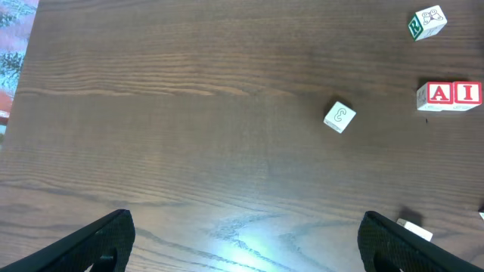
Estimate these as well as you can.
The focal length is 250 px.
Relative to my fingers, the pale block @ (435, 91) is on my right.
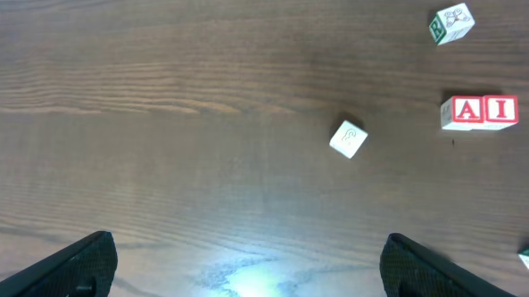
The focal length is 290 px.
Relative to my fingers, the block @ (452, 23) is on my right.
